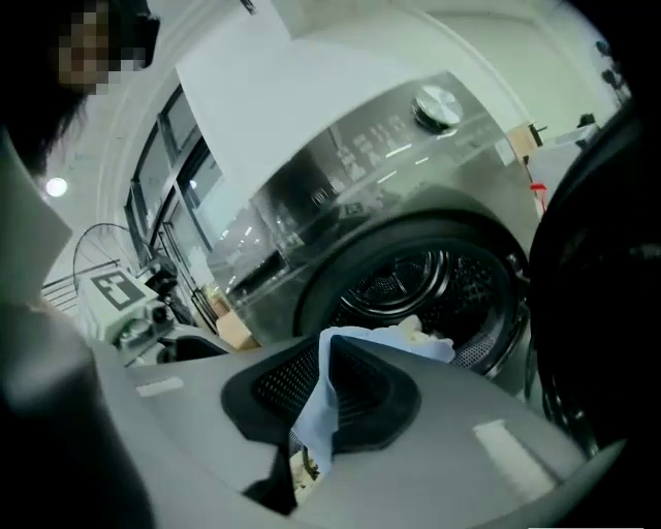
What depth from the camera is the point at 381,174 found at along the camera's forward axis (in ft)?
0.532

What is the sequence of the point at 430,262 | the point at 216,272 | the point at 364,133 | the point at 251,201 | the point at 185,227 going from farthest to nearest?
1. the point at 185,227
2. the point at 430,262
3. the point at 216,272
4. the point at 251,201
5. the point at 364,133

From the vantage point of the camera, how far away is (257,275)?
0.802ft

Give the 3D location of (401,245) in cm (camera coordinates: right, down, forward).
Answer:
(9.3, -2.1, 18.5)

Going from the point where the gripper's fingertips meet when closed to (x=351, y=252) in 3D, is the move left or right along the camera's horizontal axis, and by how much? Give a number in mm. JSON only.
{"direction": "right", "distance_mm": 38}

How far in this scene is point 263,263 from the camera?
0.766 ft

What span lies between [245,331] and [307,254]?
1.168 meters

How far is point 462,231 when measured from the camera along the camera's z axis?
0.166 m

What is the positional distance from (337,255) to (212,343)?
0.632 ft

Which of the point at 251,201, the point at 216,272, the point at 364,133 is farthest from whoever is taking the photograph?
the point at 216,272

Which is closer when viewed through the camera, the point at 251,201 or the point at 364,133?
the point at 364,133

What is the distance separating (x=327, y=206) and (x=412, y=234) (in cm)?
11.0

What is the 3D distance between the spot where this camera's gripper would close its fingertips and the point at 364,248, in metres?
0.122

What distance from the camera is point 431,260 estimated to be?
0.609m

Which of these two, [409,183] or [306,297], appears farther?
[306,297]

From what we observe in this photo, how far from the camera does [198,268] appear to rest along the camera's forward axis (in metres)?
1.725

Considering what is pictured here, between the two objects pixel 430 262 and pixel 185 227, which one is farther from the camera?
pixel 185 227

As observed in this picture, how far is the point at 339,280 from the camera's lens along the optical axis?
0.215 metres

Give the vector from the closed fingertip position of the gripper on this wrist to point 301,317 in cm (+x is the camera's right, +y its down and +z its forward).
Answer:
(-3.7, 4.1, 14.5)

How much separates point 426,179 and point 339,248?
0.446 feet

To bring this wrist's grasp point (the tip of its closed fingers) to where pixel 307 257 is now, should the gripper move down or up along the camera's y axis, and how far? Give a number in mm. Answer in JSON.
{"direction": "up", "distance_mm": 58}

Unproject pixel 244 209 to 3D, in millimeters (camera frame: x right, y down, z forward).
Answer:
(-130, -82, 220)

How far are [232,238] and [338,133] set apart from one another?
0.226 m

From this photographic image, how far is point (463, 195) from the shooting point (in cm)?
14.7

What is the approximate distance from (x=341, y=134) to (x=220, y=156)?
4.455 ft

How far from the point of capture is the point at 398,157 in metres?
0.153

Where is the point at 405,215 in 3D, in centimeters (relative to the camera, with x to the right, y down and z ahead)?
(9.2, -5.5, 16.9)
